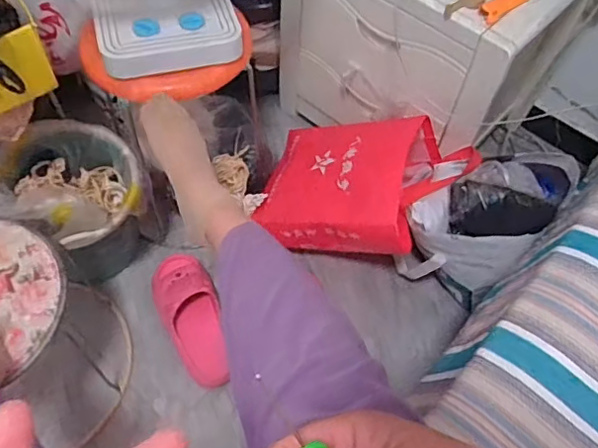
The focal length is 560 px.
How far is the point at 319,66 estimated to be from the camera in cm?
124.3

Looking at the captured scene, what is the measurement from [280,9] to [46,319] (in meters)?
0.815

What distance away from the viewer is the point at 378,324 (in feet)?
3.736

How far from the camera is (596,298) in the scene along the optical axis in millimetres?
600

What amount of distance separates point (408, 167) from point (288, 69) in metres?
0.440

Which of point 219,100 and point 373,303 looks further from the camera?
point 219,100

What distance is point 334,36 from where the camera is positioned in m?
1.160

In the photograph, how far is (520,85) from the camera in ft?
4.351

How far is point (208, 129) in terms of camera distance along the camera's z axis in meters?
1.228

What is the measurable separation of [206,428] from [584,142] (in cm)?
111.8

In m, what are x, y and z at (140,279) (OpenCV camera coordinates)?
(-0.316, 0.109, 1.136)

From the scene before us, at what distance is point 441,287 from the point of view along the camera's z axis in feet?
3.769

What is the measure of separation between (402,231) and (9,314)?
631mm

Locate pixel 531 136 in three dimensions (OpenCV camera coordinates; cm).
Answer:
(60.7, -22.8, 141.4)

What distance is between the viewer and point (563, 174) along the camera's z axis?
1070 millimetres

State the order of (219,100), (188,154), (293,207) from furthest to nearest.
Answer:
(219,100) > (293,207) > (188,154)

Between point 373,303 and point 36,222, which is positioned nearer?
point 36,222

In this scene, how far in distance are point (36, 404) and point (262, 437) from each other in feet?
2.195

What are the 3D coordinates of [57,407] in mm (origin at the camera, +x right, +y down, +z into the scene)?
(-421, 320, 1013)

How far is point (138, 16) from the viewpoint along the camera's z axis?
35.16 inches

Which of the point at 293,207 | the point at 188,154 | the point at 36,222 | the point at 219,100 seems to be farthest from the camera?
the point at 219,100

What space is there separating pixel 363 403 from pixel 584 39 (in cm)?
114.3

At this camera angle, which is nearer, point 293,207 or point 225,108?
point 293,207
